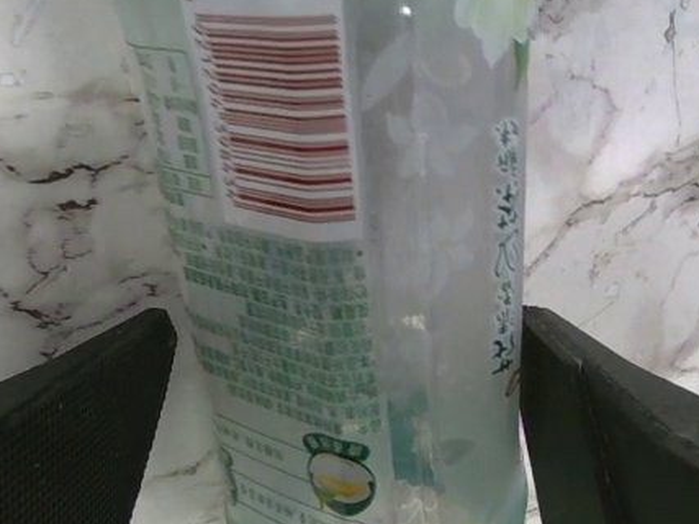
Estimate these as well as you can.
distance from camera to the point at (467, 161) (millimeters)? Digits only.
96
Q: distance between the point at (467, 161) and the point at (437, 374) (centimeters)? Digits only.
3.4
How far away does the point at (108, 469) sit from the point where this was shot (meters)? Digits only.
0.116
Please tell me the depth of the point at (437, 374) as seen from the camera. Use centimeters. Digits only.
10.9
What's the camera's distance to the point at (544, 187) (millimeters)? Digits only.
196
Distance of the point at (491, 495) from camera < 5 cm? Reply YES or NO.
NO
